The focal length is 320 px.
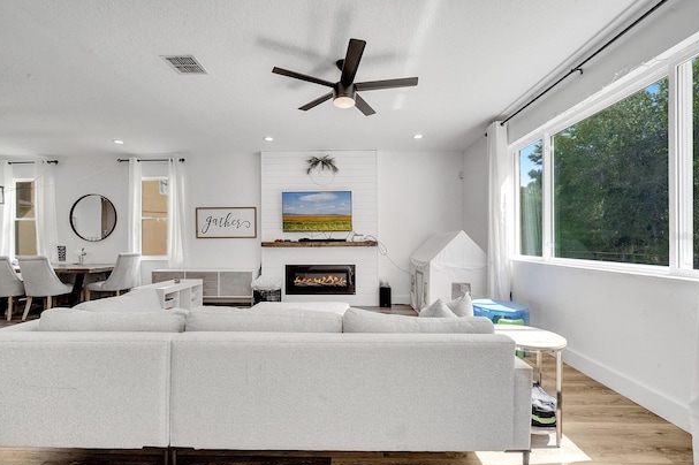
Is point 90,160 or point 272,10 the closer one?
point 272,10

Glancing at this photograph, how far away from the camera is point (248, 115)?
3.76 m

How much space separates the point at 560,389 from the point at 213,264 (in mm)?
5171

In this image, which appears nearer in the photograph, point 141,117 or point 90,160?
point 141,117

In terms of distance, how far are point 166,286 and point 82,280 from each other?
1.85 metres

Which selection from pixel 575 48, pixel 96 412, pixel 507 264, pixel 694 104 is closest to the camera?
pixel 96 412

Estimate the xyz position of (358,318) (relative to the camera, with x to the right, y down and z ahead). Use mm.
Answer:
(45, 417, 1535)

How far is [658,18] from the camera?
205 cm

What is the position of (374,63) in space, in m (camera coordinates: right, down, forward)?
(0.21, -1.38, 2.63)

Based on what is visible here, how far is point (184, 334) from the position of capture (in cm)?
145

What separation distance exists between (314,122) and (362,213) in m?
1.79

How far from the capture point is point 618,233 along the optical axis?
253 centimetres

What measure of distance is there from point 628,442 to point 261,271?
4.63 metres

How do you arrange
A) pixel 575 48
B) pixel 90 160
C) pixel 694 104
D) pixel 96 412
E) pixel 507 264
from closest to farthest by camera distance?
pixel 96 412
pixel 694 104
pixel 575 48
pixel 507 264
pixel 90 160

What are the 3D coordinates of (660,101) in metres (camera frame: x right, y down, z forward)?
(2.12, -0.89, 2.21)

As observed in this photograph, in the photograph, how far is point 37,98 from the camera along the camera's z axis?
128 inches

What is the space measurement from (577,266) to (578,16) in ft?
6.29

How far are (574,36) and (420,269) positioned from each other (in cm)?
297

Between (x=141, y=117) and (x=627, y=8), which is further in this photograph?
(x=141, y=117)

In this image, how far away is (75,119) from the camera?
383cm

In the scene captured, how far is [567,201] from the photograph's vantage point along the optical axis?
10.3 ft

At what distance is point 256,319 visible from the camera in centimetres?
155

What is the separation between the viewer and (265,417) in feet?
4.58
